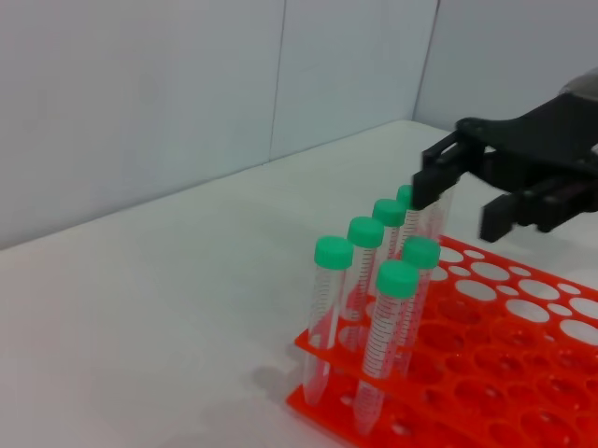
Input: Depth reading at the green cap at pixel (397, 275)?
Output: ~290 mm.
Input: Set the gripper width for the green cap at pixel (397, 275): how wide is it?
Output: ~20 mm.
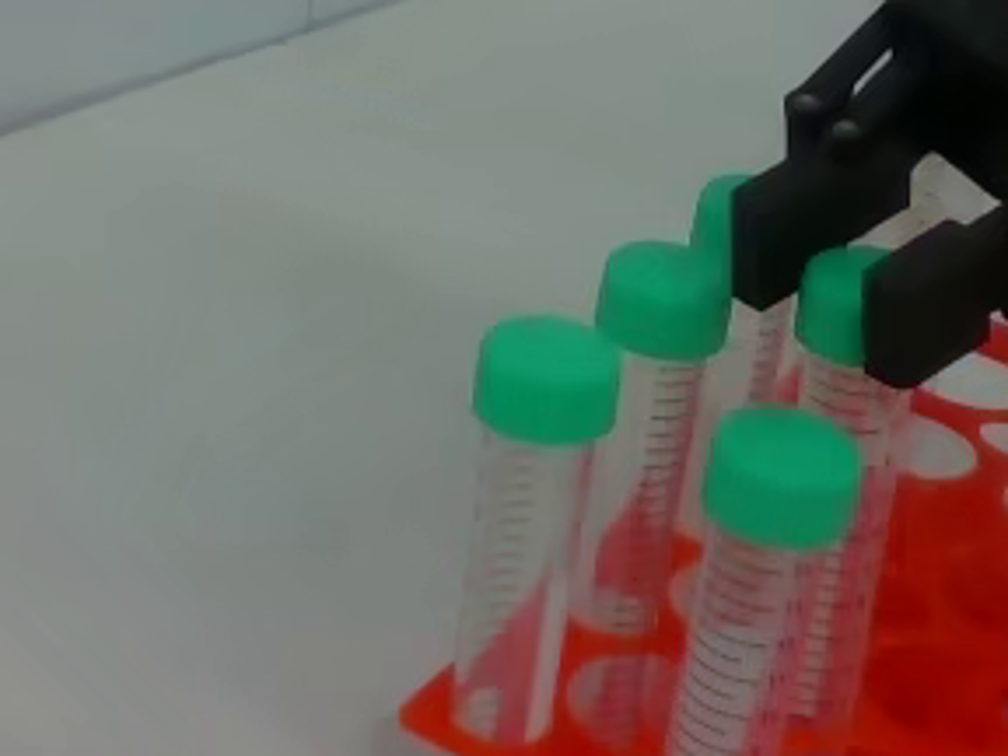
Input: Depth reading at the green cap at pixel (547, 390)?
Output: ~303 mm.
